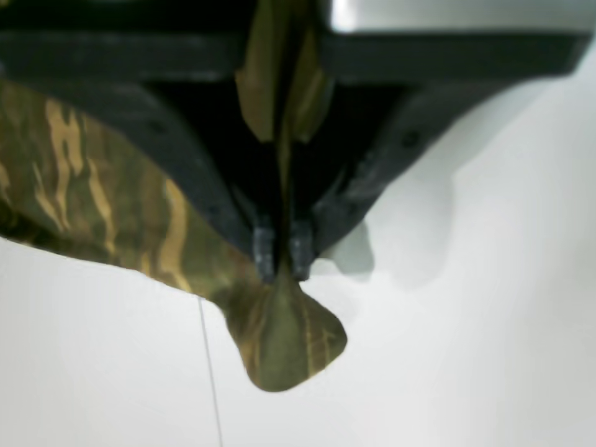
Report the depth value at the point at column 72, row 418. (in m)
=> 0.284
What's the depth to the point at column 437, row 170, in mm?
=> 123
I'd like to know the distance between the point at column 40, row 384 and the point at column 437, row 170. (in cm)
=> 36.0
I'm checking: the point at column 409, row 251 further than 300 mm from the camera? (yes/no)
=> No.
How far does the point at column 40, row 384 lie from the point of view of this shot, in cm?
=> 28.7
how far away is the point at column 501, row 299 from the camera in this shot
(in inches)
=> 5.2
